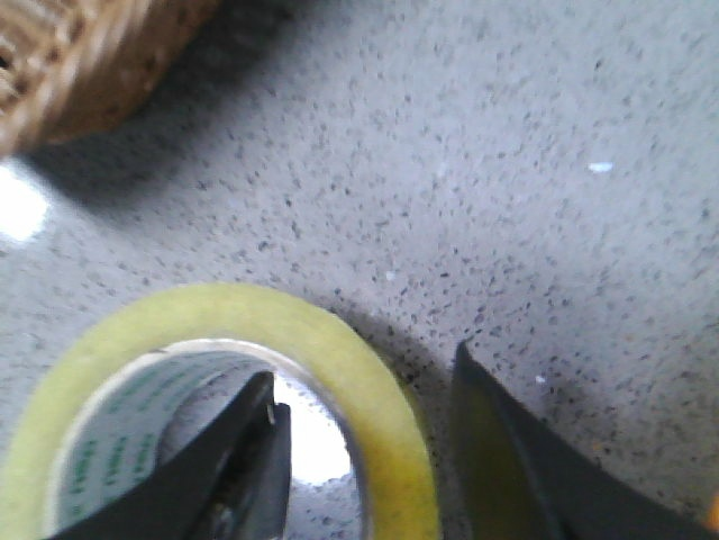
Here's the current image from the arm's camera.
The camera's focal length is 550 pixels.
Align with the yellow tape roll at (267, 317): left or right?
Left
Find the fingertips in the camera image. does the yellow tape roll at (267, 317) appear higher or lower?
Higher
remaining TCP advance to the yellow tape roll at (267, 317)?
Around 2.7 cm
